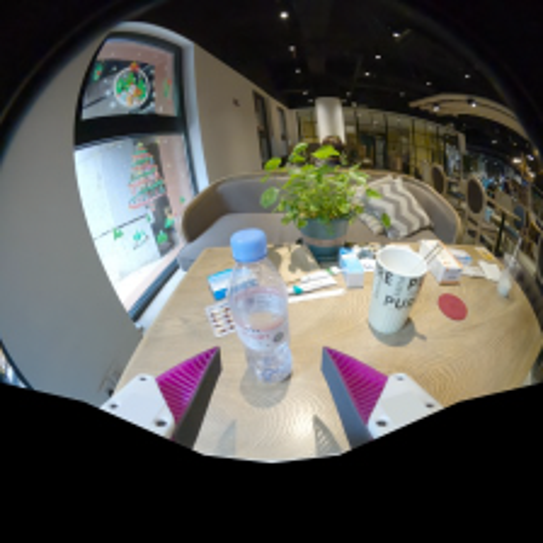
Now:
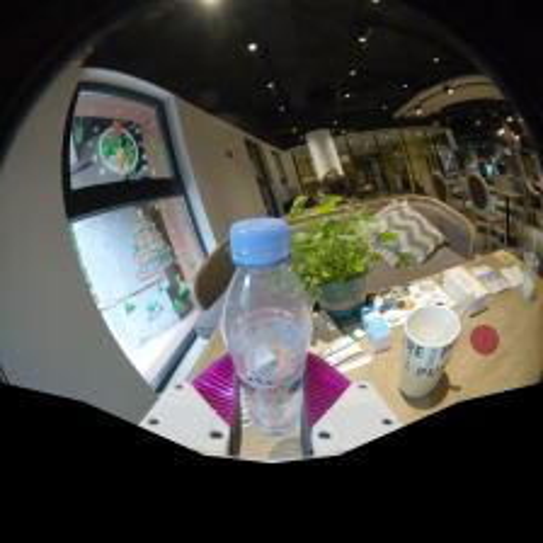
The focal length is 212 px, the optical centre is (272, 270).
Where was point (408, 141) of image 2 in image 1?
[417, 131]
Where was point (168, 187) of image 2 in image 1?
[171, 125]
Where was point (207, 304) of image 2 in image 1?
[191, 237]
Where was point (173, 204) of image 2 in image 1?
[173, 141]
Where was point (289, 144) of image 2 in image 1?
[297, 104]
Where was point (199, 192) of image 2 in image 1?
[201, 133]
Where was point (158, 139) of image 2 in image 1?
[170, 80]
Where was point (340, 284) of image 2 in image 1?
[324, 221]
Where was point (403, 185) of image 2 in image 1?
[403, 169]
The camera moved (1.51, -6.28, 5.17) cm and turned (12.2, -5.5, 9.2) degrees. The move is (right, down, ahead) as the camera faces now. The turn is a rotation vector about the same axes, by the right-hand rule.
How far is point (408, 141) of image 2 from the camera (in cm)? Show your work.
In image 1: (417, 131)
Lens distortion: too large to triangulate
Depth by eye ≈ 444.3 cm
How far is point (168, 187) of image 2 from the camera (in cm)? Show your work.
In image 1: (171, 125)
Lens distortion: too large to triangulate
Depth by eye ≈ 139.5 cm
